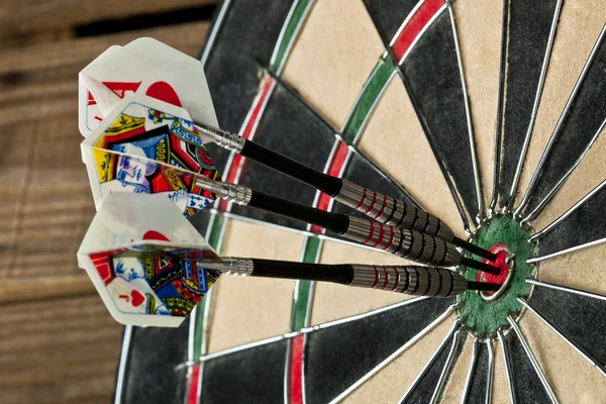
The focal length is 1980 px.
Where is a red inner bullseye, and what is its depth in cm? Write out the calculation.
Position in the image: (498, 264)
Edges: (487, 294), (504, 244)
Size in the image = √((504 − 487)² + (294 − 244)²) = 53 px
Actual size ≈ 1.5 cm
Distance from the camera = focal length × actual size / size in the image = 1980 × 1.5 / 53 = 56.0 cm
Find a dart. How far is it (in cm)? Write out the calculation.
Position in the image: (187, 266)
Edges: (78, 254), (496, 287)
Size in the image = √((496 − 78)² + (287 − 254)²) = 419 px
Actual size ≈ 10.4 cm
Distance from the camera = focal length × actual size / size in the image = 1980 × 10.4 / 419 = 49.1 cm
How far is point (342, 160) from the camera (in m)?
0.623
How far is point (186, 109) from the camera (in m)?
0.526
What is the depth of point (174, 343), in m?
0.655
